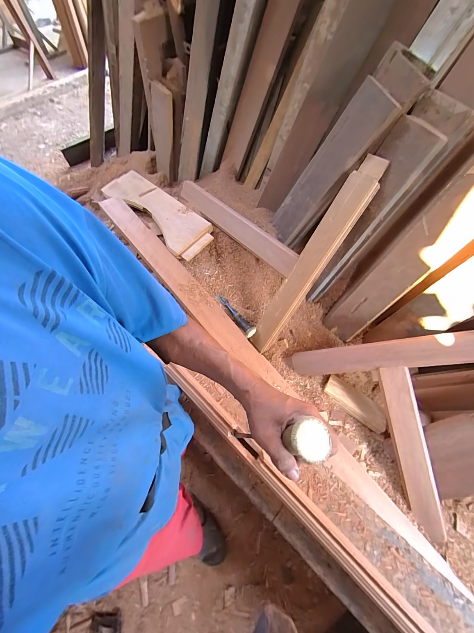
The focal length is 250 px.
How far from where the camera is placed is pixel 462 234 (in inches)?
24.92

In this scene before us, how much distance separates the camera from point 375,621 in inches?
18.73

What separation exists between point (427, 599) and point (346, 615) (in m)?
0.591

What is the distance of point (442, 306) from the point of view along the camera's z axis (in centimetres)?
72.0

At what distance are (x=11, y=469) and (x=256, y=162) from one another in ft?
3.863

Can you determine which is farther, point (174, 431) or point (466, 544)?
point (466, 544)

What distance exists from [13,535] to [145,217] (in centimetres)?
113.9

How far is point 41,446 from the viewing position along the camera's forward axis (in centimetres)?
20.3

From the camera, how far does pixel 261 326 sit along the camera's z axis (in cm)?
91.9

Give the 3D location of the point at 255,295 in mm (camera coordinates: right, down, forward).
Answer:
(74, -83, 981)

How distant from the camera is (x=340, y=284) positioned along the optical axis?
0.906 meters

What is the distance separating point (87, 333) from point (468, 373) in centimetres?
101.9

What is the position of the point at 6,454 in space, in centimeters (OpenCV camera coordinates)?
(-16.6, 10.0, 17.9)

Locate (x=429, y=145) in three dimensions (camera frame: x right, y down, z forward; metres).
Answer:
(0.443, -0.391, 0.571)

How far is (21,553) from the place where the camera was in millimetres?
194

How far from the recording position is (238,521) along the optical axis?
1.020 m

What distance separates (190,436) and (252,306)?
54.8 cm

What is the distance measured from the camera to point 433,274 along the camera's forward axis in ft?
2.324

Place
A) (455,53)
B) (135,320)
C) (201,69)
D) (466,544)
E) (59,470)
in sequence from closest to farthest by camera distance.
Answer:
1. (59,470)
2. (135,320)
3. (455,53)
4. (466,544)
5. (201,69)

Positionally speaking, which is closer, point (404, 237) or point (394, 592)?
point (394, 592)

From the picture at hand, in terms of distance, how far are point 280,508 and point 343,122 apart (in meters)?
1.009

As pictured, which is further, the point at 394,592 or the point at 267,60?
the point at 267,60

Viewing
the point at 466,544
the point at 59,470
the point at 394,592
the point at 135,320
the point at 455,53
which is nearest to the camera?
the point at 59,470
